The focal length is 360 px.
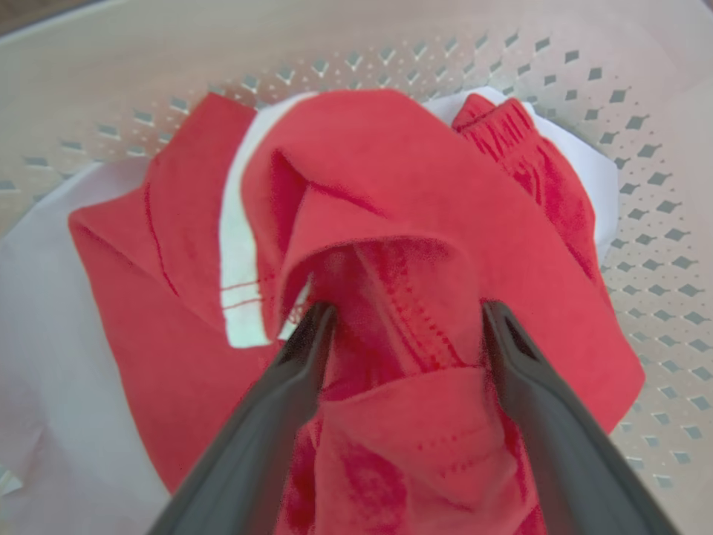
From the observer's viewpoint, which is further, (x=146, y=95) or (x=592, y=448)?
(x=146, y=95)

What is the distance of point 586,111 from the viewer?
146 millimetres

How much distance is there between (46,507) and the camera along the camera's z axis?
0.143m

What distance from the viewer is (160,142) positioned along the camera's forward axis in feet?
0.507

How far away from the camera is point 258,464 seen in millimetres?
63

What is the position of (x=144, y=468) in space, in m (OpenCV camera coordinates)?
(-0.094, 0.089, 0.165)

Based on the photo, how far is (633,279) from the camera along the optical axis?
5.96 inches

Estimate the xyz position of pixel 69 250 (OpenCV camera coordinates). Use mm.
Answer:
(-110, -6, 150)

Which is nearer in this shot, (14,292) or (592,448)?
(592,448)

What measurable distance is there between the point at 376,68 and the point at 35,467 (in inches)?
8.17

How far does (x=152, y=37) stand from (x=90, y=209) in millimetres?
70

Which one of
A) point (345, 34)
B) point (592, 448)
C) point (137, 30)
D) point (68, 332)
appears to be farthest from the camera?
point (68, 332)

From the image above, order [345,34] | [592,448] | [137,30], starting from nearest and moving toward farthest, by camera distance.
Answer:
[592,448] → [137,30] → [345,34]

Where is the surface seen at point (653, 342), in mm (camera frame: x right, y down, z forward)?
(136, 34, 148)

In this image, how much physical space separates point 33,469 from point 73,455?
14 millimetres

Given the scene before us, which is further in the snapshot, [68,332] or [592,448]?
[68,332]

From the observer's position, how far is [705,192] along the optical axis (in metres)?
0.116

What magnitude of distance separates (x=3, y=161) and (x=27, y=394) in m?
0.087

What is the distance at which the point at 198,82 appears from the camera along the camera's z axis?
13.6 centimetres

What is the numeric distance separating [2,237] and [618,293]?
0.258 metres

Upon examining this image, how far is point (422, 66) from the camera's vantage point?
15.5 centimetres

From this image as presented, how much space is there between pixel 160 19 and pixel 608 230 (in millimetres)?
184

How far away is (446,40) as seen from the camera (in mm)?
143
